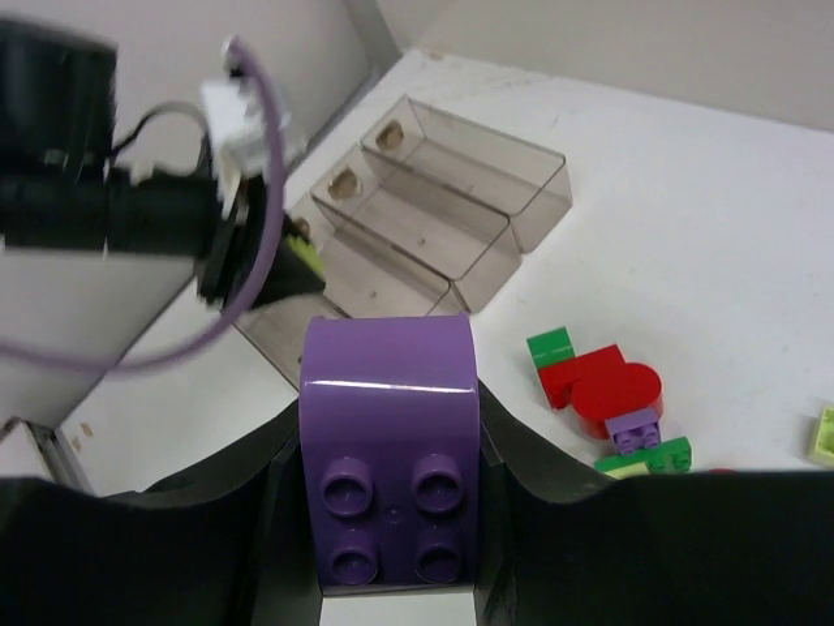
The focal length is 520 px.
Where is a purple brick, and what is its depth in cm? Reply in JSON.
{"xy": [386, 378], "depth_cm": 9.4}
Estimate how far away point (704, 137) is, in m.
0.489
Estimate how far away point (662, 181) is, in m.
0.483
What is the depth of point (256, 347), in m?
0.573
